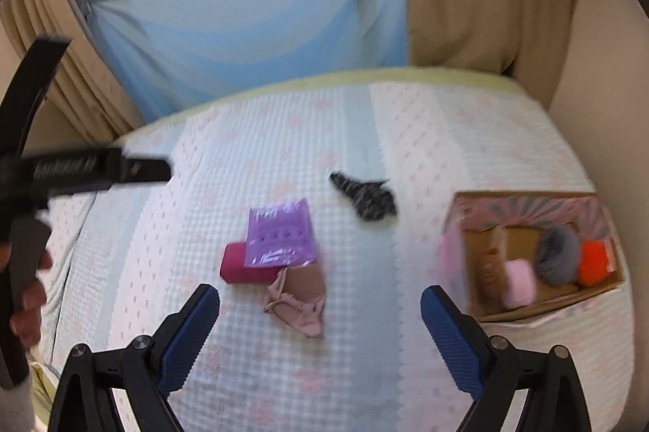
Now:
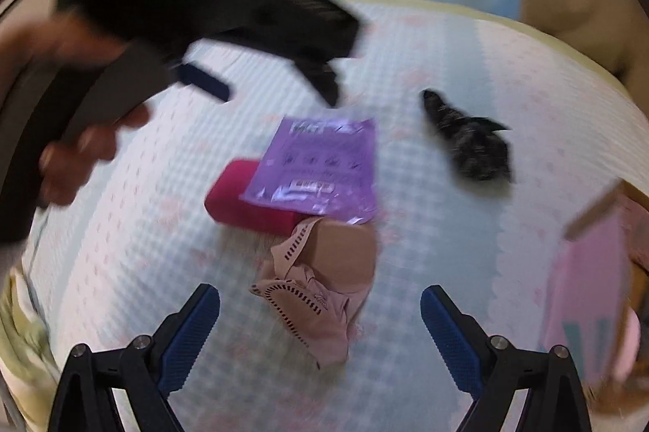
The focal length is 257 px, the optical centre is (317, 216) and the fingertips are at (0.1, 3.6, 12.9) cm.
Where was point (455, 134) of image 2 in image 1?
[355, 196]
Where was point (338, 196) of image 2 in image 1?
[295, 252]
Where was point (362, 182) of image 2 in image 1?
[306, 241]
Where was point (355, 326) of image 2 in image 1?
[323, 318]
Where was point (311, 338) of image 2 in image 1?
[300, 326]
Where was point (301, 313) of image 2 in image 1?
[292, 314]
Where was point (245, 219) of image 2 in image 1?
[247, 277]
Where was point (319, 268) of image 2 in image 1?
[295, 293]
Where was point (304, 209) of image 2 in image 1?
[279, 264]
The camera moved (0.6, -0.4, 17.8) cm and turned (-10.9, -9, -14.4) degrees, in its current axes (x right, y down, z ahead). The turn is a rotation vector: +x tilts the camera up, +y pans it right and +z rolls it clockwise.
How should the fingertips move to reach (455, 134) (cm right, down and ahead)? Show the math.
Match in image 1: (355, 196)
Lens distortion: too large to triangulate
Depth: about 21.2 cm
Right of the camera: about 13.3 cm
Down from the camera: about -7.9 cm
From the fingertips = (right, down, depth) - fingertips = (13.3, -7.9, 21.2) - (0.1, 3.6, 12.9) = (13.2, -11.5, 8.3) cm
Is that point where the fingertips would close? no
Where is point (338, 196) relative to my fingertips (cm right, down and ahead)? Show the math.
Match in image 1: (295, 252)
Lens distortion: small
Without the rotation = (295, 252) rotated by (10.9, 9, 14.4) degrees = (333, 202)
Shift in y = 202 - 196 = 6 px, too small to triangulate
Depth: about 20.1 cm
Right of the camera = (x - centre x) * depth / focal length = (338 - 317) * 20.1 / 257 = 1.6 cm
Down from the camera = (y - centre y) * depth / focal length = (196 - 216) * 20.1 / 257 = -1.6 cm
From the fingertips = (right, down, depth) - fingertips = (1.6, -1.6, 20.1) - (0.1, 3.6, 12.9) = (1.5, -5.2, 7.2) cm
Is that point where the fingertips would close? no
